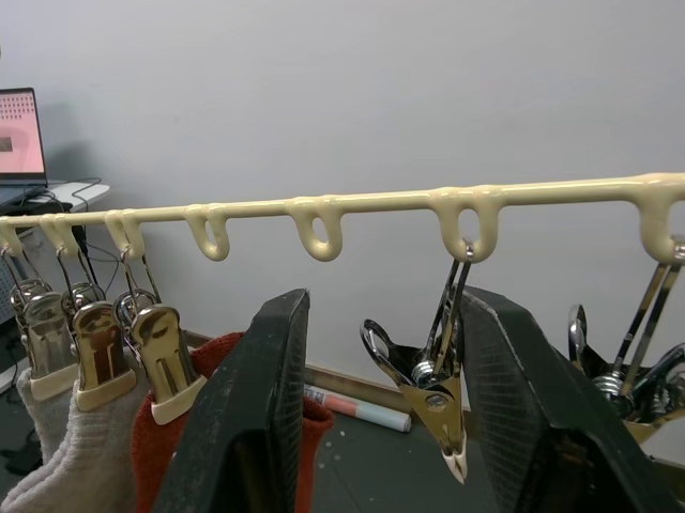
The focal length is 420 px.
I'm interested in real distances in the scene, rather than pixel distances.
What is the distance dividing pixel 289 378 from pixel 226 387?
0.01m

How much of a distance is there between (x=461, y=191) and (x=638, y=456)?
0.231 feet

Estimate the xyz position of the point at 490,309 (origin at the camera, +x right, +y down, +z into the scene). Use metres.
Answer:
(0.029, 0.011, 0.083)

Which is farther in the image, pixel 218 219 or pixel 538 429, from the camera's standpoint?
pixel 218 219

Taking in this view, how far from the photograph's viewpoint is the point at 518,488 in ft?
0.22

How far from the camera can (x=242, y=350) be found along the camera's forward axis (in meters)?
0.07

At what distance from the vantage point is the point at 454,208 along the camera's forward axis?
11.4cm

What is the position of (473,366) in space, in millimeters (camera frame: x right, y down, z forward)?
(28, 25, 90)

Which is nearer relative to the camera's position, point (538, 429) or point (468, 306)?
point (538, 429)

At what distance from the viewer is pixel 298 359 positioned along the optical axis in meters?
0.08

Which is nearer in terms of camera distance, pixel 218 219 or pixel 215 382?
pixel 215 382

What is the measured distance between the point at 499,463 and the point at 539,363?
2.2 cm

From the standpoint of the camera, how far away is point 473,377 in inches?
3.57

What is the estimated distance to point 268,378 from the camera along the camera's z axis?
6.7 centimetres

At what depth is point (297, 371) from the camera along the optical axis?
79 millimetres

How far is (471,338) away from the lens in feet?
0.30
